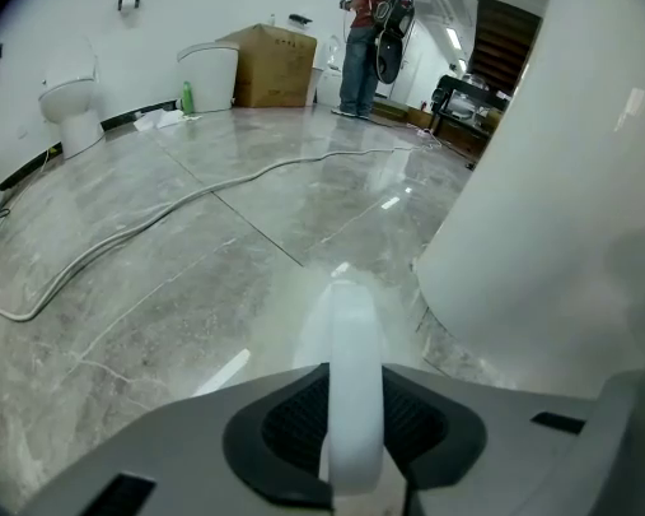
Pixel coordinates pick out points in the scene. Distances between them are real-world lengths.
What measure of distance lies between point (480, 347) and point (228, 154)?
24.88 inches

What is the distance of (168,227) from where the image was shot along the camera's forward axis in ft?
0.800

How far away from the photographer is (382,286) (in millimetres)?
222

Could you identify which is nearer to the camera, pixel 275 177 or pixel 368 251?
pixel 368 251

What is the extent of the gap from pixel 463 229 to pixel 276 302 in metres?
0.201

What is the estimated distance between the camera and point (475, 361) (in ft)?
0.522

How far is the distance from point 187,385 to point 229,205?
254 mm

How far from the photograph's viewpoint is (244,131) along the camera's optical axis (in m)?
0.648

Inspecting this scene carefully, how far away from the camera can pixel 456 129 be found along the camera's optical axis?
2.044 m

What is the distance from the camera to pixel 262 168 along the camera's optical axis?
1.335 feet

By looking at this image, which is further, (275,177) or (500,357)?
(275,177)

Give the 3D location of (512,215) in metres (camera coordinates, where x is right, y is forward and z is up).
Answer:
(0.153, 0.113, 0.038)

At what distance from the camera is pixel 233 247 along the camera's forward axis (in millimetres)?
232

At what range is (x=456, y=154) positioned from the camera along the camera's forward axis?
1.311 metres

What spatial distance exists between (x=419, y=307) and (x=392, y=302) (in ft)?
0.115

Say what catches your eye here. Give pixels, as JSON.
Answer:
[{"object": "person", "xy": [364, 29]}, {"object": "toilet", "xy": [70, 107]}, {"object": "cardboard box", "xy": [274, 49]}]

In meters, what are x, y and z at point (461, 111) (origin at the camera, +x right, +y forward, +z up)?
(2.128, 2.223, 2.428)

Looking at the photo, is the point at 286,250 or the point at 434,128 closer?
the point at 286,250
